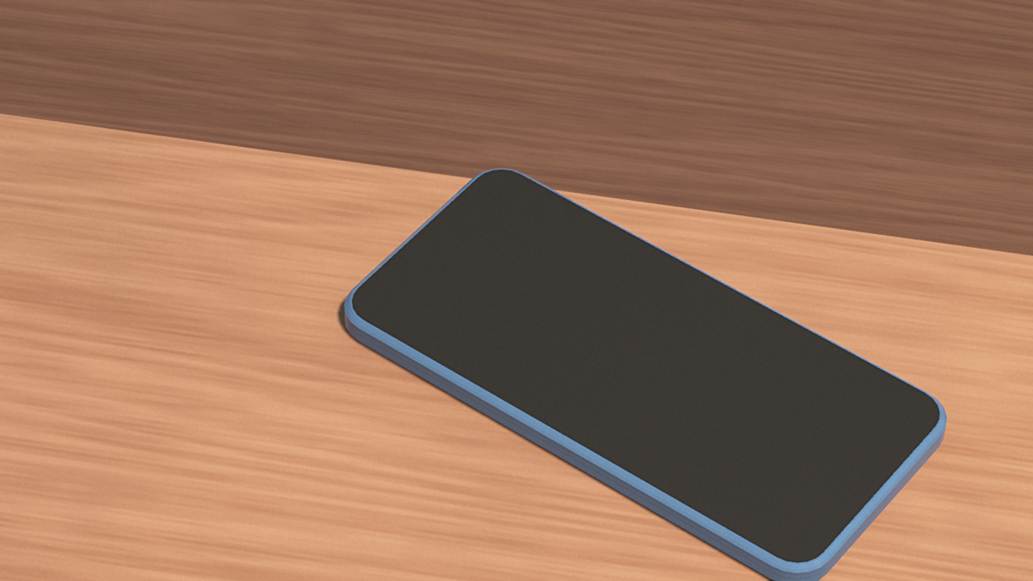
Q1. Distance of the phone at pixel <648, 374> from camera < 50 in? Answer yes or no.
A1. Yes.

Q2. pixel <704, 369> further than 70 in from cam
Answer yes or no.
A2. No.

Q3. Estimate the distance between the camera and pixel <900, 474>. Give it in inches. Roughly is fine. Number only.
A3. 35

Q4. Tell me the distance between the camera and pixel <687, 198>. Give it in inches. Roughly is fine. Number only.
A4. 79

Q5. If you stretched a string from pixel <779, 357> straight to pixel <687, 198>, how long would it be in inches? Roughly is fine. Number only.
A5. 42

Q6. Tell me the distance from the viewpoint to pixel <779, 357>. Give it in inches. Roughly is fine. Number only.
A6. 36

Q7. Are the camera and pixel <489, 271> more than 20 in apart? Answer yes or no.
A7. Yes.

Q8. So how far away from us is pixel <64, 120> in this picture in inches? Roughly is fine. Number only.
A8. 80

